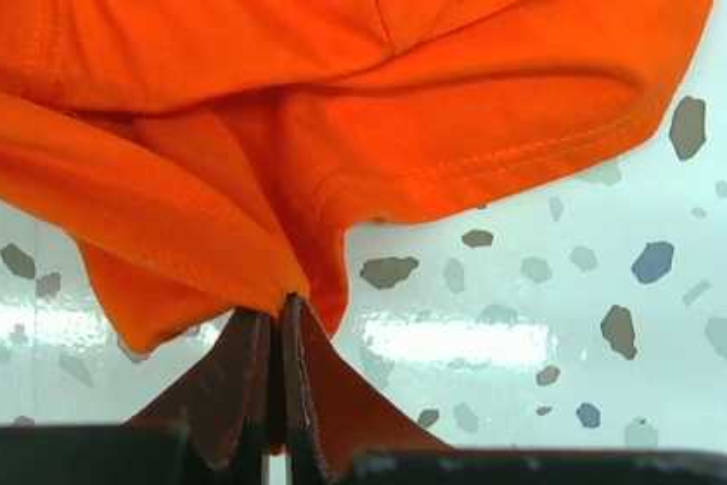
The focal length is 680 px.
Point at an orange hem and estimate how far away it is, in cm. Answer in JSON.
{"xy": [530, 158], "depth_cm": 21.5}
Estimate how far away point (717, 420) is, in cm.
23.3
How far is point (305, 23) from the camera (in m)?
0.205
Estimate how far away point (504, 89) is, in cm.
21.3
